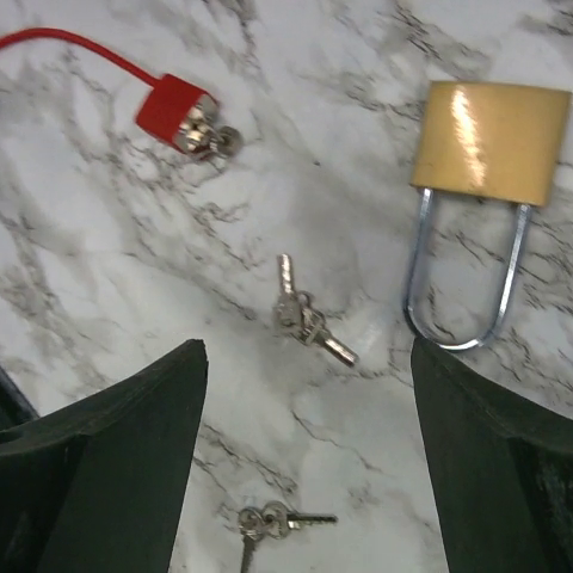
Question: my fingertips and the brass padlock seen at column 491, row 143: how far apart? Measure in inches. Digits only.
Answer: 4.5

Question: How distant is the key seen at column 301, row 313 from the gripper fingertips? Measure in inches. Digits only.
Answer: 3.7

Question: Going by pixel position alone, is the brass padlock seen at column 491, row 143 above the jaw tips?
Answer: yes

